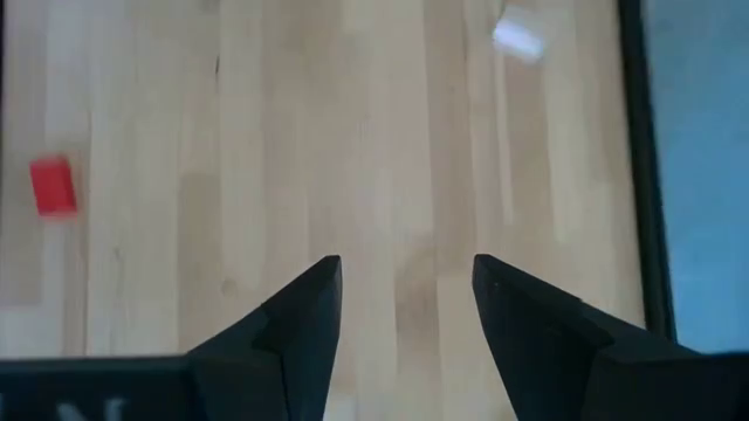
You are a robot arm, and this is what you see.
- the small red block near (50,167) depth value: 16 in.
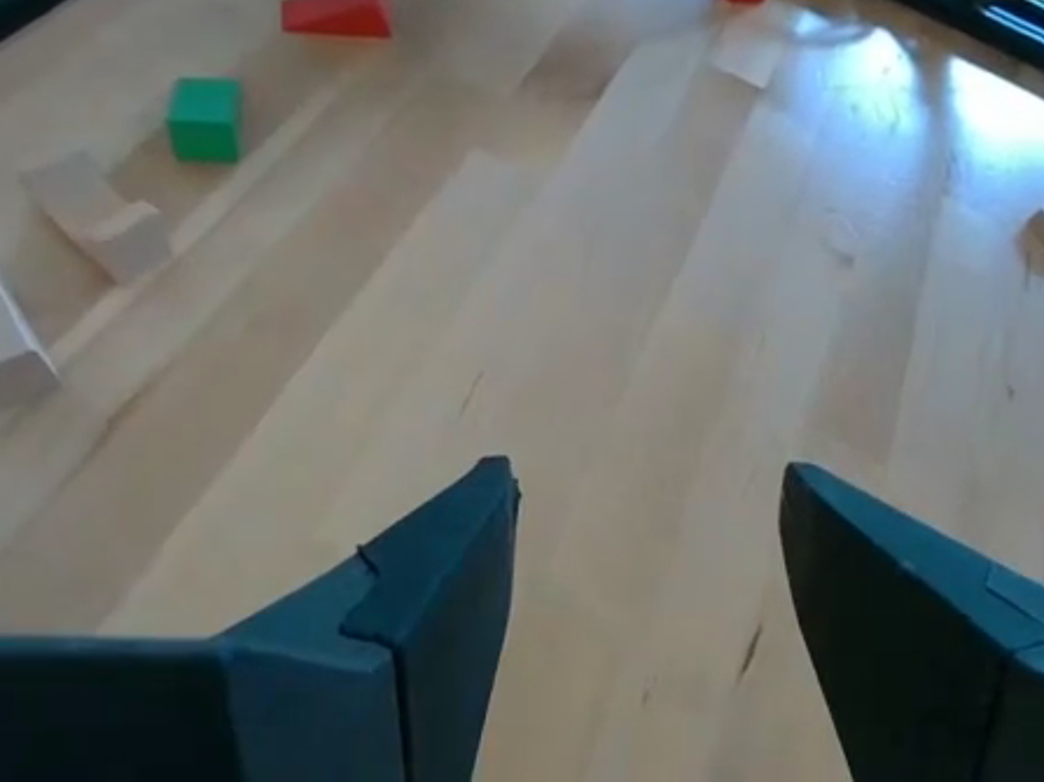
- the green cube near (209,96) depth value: 16 in.
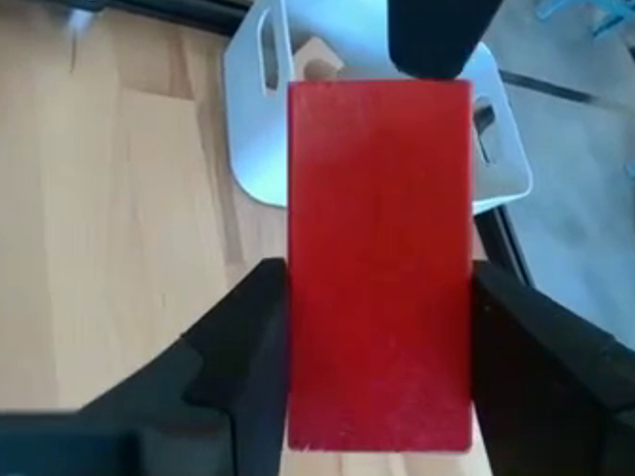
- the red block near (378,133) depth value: 4 in.
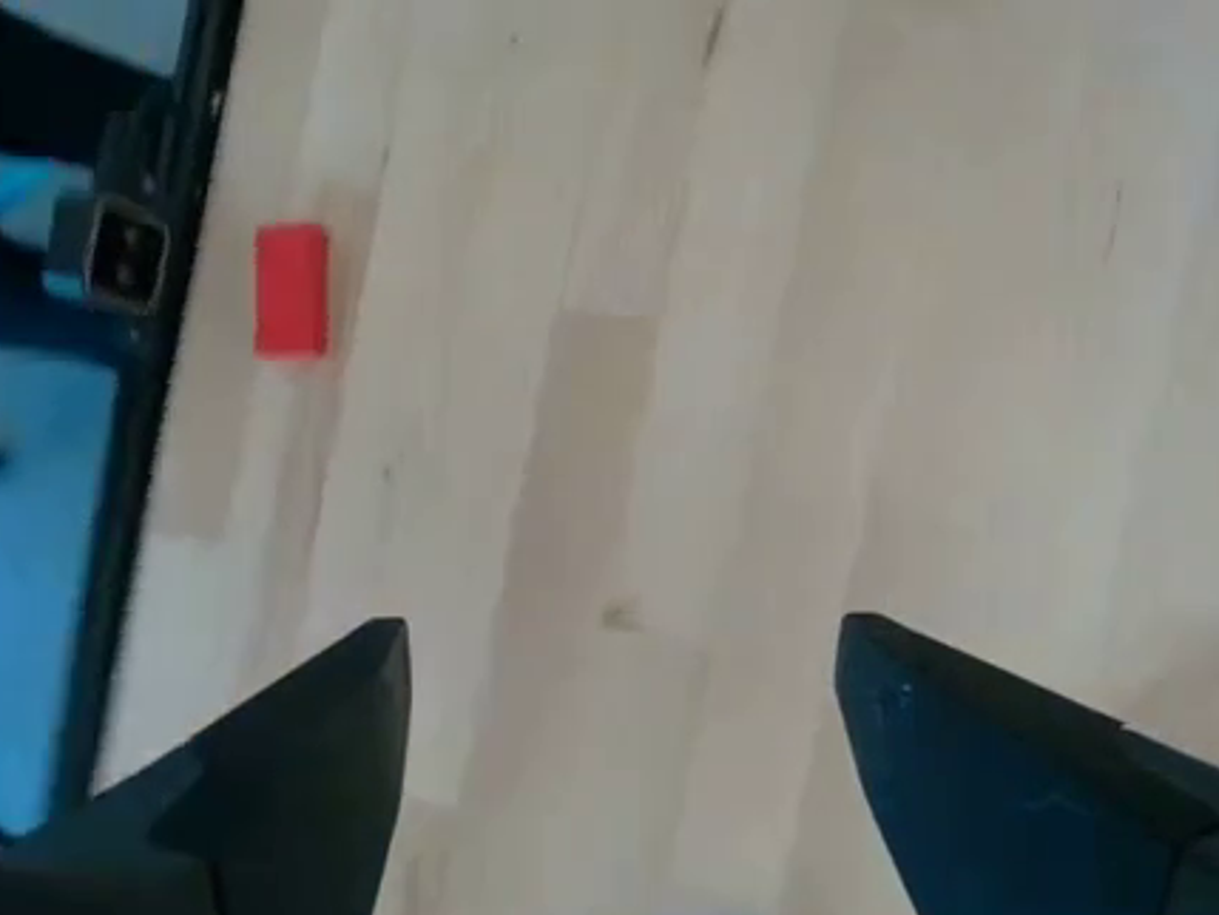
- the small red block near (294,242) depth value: 17 in.
